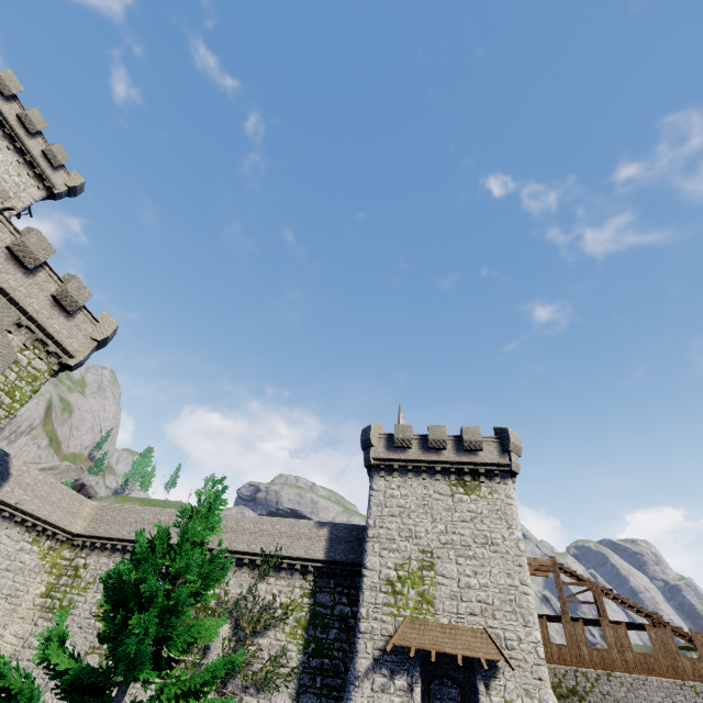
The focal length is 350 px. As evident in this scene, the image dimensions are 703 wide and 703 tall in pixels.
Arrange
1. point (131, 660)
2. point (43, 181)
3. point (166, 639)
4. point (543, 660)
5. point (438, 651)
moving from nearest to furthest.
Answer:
point (131, 660), point (166, 639), point (543, 660), point (438, 651), point (43, 181)

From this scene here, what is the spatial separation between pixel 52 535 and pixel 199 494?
94.9 ft

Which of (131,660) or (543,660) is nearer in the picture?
(131,660)

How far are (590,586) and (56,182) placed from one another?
2002 inches

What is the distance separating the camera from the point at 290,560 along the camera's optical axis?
2538 centimetres

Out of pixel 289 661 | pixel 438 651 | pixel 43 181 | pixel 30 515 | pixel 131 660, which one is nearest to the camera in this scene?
pixel 131 660

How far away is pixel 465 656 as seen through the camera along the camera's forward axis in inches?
750

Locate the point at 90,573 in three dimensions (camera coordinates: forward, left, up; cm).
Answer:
(2725, 2022, -1724)

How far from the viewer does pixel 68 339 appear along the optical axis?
2067 centimetres

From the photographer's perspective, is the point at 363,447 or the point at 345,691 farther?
the point at 363,447

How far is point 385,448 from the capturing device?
26922 mm

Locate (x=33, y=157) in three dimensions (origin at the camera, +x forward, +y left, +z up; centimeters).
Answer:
(2891, 2615, 1594)

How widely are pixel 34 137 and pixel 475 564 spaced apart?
4599 centimetres

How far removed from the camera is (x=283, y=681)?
21.0 metres

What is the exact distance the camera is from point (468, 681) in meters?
18.4

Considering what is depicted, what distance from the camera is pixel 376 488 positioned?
25.4 metres

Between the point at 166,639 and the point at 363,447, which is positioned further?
the point at 363,447

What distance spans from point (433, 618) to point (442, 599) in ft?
3.65

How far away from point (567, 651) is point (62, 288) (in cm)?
3524

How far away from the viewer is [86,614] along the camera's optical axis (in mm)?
25328

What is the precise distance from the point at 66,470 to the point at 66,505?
43442mm

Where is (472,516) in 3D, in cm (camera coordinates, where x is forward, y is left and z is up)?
(2309, -797, -1086)

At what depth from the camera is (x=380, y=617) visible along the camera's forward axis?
20.2 meters
